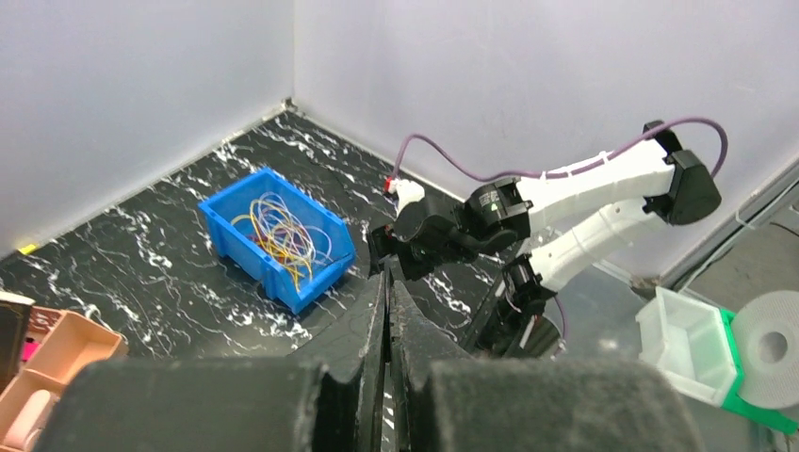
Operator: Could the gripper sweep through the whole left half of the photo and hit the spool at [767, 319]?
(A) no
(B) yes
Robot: A
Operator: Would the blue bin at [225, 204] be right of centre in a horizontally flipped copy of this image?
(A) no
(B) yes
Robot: B
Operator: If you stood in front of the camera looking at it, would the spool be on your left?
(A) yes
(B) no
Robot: A
